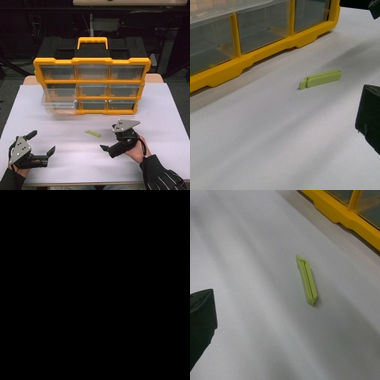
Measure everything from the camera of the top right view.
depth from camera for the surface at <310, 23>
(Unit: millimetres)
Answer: Roughly 399 mm
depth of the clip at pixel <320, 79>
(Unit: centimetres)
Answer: Roughly 28.6 cm
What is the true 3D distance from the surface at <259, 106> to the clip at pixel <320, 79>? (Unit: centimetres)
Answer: Roughly 9.6 cm
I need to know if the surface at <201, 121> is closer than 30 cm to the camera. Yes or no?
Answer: Yes
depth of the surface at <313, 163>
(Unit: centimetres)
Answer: Roughly 18.8 cm
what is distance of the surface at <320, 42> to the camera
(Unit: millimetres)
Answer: Roughly 416 mm
